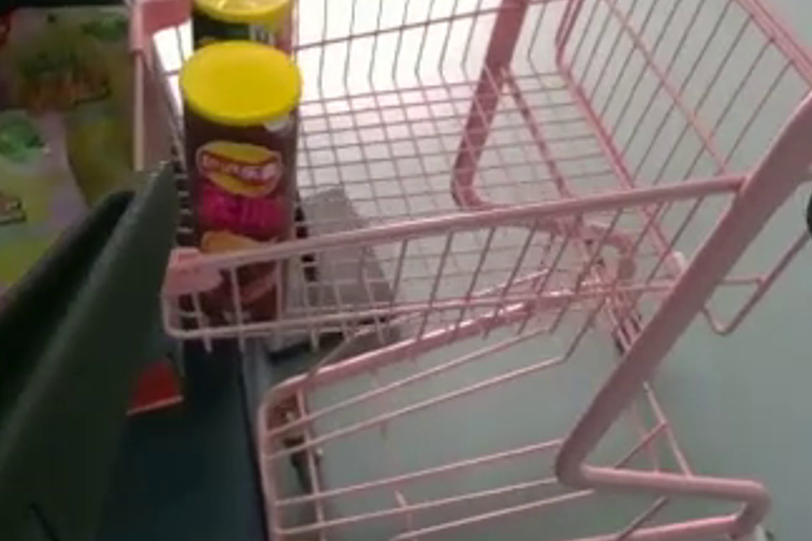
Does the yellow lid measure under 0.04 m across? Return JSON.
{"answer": false}
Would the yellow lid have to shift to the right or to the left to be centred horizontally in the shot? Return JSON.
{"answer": "right"}
